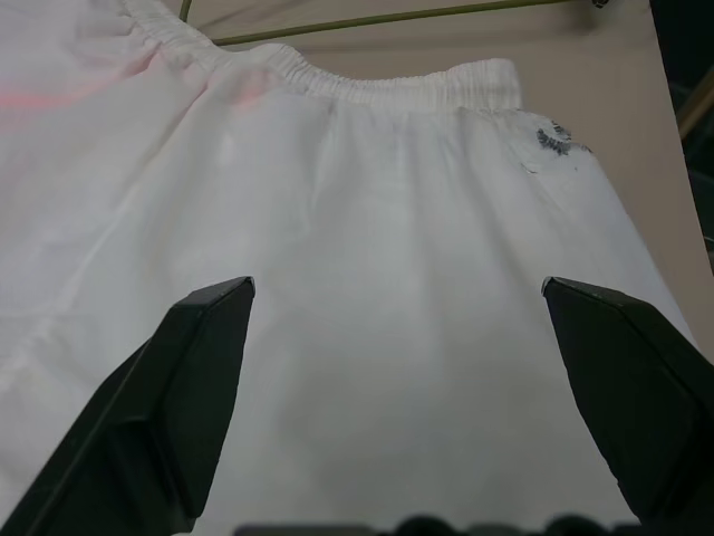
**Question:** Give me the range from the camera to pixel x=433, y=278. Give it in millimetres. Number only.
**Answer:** 165

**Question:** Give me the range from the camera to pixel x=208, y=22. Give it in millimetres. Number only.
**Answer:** 283

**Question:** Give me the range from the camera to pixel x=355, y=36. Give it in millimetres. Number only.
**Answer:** 274

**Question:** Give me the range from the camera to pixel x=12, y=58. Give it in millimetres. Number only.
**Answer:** 227

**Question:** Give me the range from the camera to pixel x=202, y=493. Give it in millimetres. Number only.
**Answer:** 71

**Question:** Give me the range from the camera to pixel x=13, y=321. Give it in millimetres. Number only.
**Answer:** 149

